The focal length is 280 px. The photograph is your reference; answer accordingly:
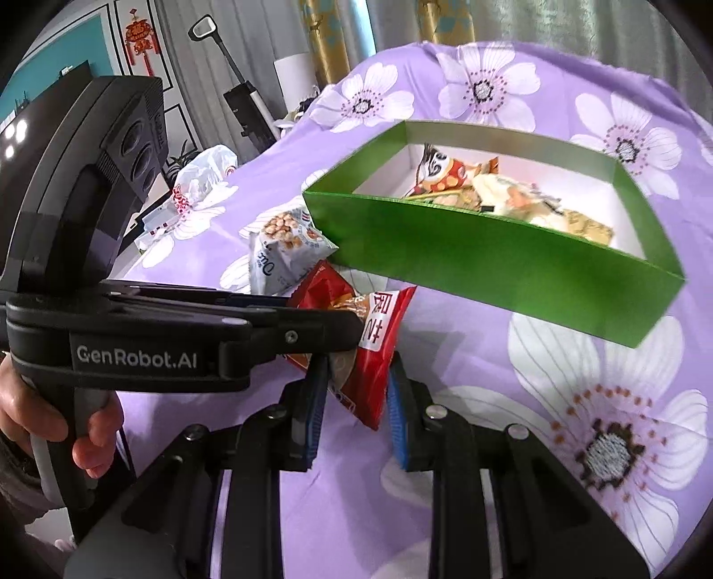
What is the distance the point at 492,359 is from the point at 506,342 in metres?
0.016

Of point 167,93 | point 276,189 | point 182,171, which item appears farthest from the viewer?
point 167,93

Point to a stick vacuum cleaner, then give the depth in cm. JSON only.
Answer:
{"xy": [243, 95], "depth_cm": 97.4}

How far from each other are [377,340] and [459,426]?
54 millimetres

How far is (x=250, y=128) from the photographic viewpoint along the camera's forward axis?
3.661 ft

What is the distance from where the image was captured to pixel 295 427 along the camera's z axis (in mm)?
72

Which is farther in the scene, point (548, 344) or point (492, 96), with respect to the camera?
point (492, 96)

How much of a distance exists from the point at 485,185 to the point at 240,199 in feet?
1.083

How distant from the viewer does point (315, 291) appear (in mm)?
135

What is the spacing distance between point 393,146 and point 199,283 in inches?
10.23

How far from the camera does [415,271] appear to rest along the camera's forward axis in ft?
0.616

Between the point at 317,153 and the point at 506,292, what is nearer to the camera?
the point at 506,292

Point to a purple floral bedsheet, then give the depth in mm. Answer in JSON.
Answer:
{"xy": [556, 379], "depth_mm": 125}

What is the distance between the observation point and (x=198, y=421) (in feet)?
0.475

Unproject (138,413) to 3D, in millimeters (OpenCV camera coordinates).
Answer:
(-175, 97, 149)

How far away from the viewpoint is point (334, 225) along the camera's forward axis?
195 millimetres

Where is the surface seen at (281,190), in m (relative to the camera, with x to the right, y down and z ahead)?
(-0.107, -0.141, 0.354)

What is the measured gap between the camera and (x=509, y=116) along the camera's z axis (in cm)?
37.5

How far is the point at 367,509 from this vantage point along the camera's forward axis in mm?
101

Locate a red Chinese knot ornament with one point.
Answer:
[141, 38]
